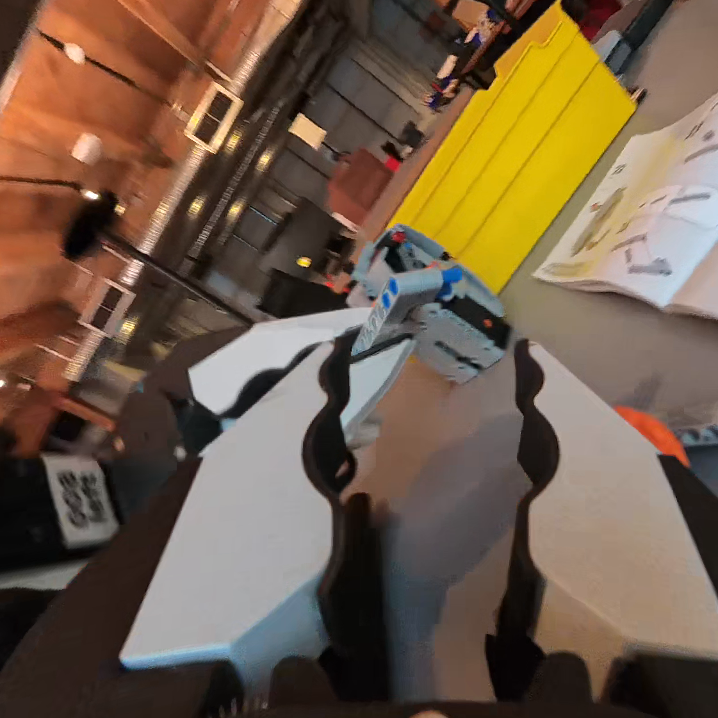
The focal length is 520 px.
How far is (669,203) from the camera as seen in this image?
234 mm

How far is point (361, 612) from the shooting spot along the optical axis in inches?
11.67

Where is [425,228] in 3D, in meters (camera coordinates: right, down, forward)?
(0.063, -0.106, 0.430)

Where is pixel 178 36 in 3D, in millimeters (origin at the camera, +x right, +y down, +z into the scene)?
(-1586, -3018, 5420)

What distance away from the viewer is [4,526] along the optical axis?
20.2 cm

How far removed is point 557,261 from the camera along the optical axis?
0.367 metres

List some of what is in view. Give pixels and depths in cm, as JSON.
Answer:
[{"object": "grey partly built assembly", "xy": [442, 317], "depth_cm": 36.1}, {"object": "yellow bin", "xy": [522, 157], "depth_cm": 41.2}]

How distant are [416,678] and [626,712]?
228 millimetres

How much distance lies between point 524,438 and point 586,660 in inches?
1.88

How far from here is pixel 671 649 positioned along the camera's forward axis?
0.055 m

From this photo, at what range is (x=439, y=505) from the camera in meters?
0.325

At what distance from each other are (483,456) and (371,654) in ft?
0.415

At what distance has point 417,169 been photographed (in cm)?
160.1

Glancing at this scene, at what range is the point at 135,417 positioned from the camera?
0.258m
